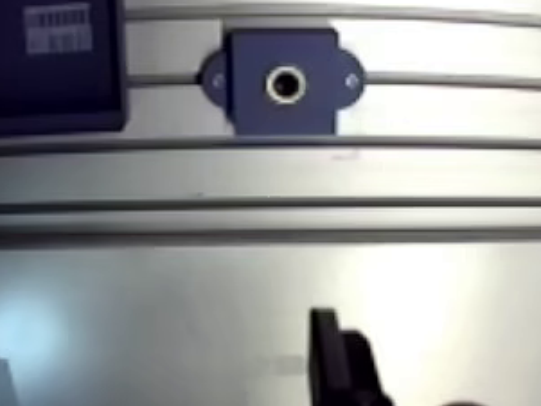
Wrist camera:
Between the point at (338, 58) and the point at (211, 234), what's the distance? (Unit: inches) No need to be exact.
About 7 inches
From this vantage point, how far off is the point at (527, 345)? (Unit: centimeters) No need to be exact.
About 59 centimeters
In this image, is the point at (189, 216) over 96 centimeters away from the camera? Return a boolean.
False
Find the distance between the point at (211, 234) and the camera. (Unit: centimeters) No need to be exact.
About 55 centimeters
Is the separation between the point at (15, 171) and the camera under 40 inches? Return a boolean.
True
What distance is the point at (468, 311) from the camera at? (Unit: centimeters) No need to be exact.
About 57 centimeters
